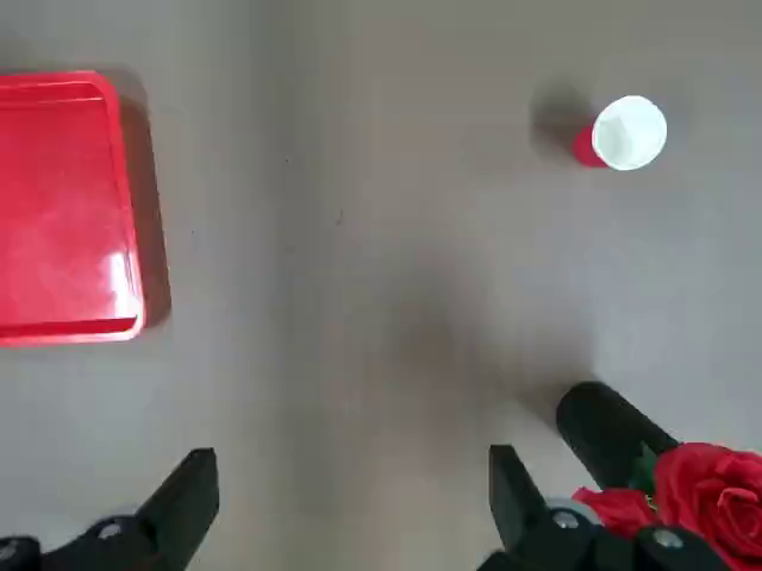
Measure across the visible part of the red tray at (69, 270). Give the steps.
Physical span ≈ 33.2 cm
Edge pixels: (63, 72), (73, 342)
Span in pixels = √((73 - 63)² + (342 - 72)²) = 270 px
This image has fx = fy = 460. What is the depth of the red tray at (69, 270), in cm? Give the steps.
Distance from the camera = focal length × physical span / span in pixels = 460 × 33.2 / 270 = 56.6 cm
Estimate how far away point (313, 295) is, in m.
0.61
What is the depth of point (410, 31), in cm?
55.4
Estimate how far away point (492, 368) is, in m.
0.62
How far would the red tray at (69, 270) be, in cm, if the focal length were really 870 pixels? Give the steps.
Distance from the camera = focal length × physical span / span in pixels = 870 × 33.2 / 270 = 107.0 cm
